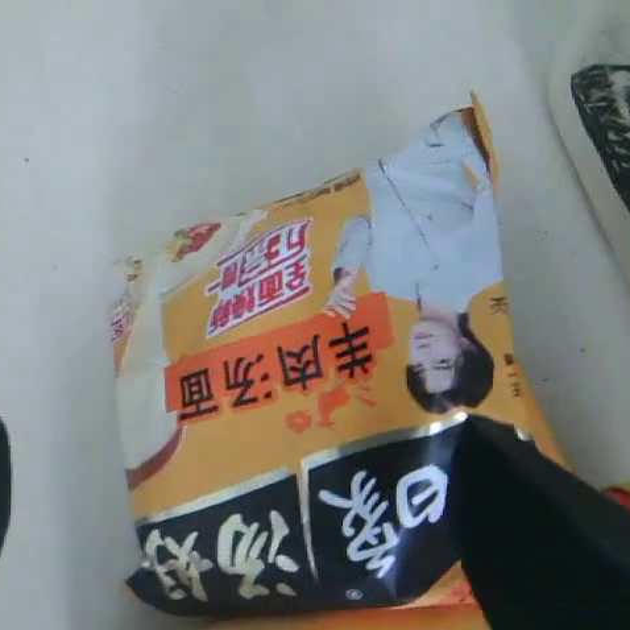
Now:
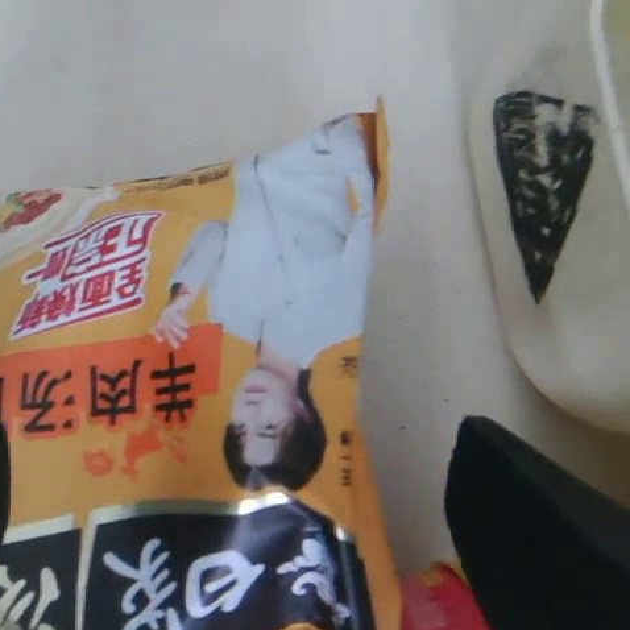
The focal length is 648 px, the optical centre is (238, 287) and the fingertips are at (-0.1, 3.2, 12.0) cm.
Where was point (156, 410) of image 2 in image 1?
[339, 370]
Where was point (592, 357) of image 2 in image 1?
out of view
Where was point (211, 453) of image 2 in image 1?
[396, 392]
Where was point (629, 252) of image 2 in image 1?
out of view
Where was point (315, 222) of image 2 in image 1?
[443, 200]
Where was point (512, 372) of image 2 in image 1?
out of view
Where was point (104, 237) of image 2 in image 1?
[267, 247]
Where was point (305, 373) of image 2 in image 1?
[463, 316]
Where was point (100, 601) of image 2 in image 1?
[323, 530]
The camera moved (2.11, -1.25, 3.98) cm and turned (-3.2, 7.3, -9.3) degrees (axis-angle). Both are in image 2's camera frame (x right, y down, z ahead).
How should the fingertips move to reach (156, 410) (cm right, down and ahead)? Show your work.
Match in image 1: (339, 370)
Lens distortion: small
Without the rotation = (339, 370) rotated by (3.2, -7.3, 9.3) degrees = (244, 341)
Shift in x = 244 - 156 = 88 px
Pixels from centre = 244 - 238 = 6 px
Depth = (focal length * move right - pixels from centre * move ahead) / shift = (648 * 2.11 - 6 * 3.98) / 88 = (1367.28 - 23.88) / 88 = 1343.4 / 88 = 15.3 cm
Right of the camera = (x - centre x) * depth / focal length = (156 - 238) * 15.3 / 648 = -1.9 cm
Down from the camera = (y - centre y) * depth / focal length = (410 - 287) * 15.3 / 648 = 2.9 cm
Offset = (right, down, depth) - fingertips = (-1.9, 2.9, 15.3) - (-0.1, 3.2, 12.0) = (-1.8, -0.3, 3.3) cm
Between the fingers? no
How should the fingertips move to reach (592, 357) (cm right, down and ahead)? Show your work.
Match in image 1: out of view, so can't triangulate
Depth ≈ 19.8 cm
Right of the camera = (x - centre x) * depth / focal length = (592 - 238) * 19.8 / 648 = 10.8 cm
Down from the camera = (y - centre y) * depth / focal length = (357 - 287) * 19.8 / 648 = 2.1 cm
Offset = (right, down, depth) - fingertips = (10.8, 2.1, 19.8) - (-0.1, 3.2, 12.0) = (10.9, -1.1, 7.8) cm
Between the fingers? no
